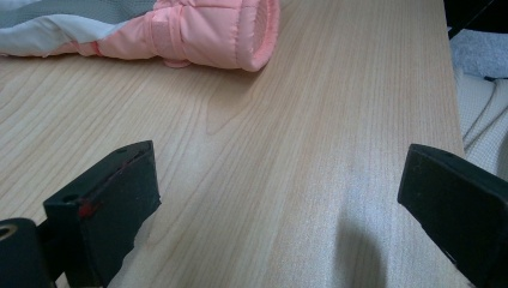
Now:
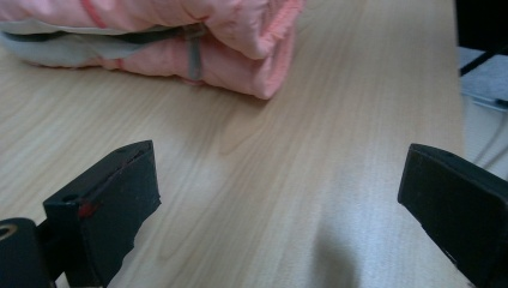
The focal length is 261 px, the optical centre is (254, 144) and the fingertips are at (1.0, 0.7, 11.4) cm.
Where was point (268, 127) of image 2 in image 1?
[256, 104]
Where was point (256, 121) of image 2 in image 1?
[244, 99]
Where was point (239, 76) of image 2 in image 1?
[224, 49]
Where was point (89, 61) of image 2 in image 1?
[63, 47]
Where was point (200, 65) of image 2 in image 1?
[182, 41]
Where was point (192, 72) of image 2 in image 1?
[174, 50]
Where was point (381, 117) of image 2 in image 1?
[373, 86]
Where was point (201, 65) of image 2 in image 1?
[184, 40]
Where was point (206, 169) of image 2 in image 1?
[193, 150]
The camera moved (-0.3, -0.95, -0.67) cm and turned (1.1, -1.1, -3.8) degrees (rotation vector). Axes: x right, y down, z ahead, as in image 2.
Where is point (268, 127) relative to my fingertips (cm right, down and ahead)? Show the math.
Same point in image 1: (256, 104)
Lens distortion: small
Corrected for the turn = (256, 104) rotated by (-1.1, 1.1, 3.8) degrees = (263, 109)
Shift in y = 109 − 127 = -18 px
Pixels from centre = 109 − 144 = -35 px
Depth = (focal length × move down − pixels from centre × move ahead) ÷ shift = (261 × (-0.95) − (-35) × (-0.67)) ÷ (-18) = (-247.95 − 23.45) ÷ (-18) = -271.4 ÷ (-18) = 15.1 cm
Right of the camera = (x − centre x) × depth ÷ focal length = (268 − 254) × 15.1 ÷ 261 = 0.8 cm
Down from the camera = (y − centre y) × depth ÷ focal length = (127 − 144) × 15.1 ÷ 261 = -1.0 cm
Offset = (right, down, depth) − fingertips = (0.8, -1.0, 15.1) − (1.0, 0.7, 11.4) = (-0.2, -1.7, 3.7) cm
Between the fingers? no
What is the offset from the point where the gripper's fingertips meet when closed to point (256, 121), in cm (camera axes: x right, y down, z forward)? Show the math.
Same point in image 1: (244, 99)
Lens distortion: small
Corrected for the turn = (244, 99) rotated by (-1.1, 1.1, 3.8) degrees = (252, 104)
Shift in y = 104 − 121 = -17 px
Pixels from centre = 104 − 144 = -40 px
Depth = (focal length × move down − pixels from centre × move ahead) ÷ shift = (261 × (-0.95) − (-40) × (-0.67)) ÷ (-17) = (-247.95 − 26.8) ÷ (-17) = -274.75 ÷ (-17) = 16.2 cm
Right of the camera = (x − centre x) × depth ÷ focal length = (256 − 254) × 16.2 ÷ 261 = 0.1 cm
Down from the camera = (y − centre y) × depth ÷ focal length = (121 − 144) × 16.2 ÷ 261 = -1.4 cm
Offset = (right, down, depth) − fingertips = (0.1, -1.4, 16.2) − (1.0, 0.7, 11.4) = (-0.9, -2.1, 4.8) cm
Between the fingers? no
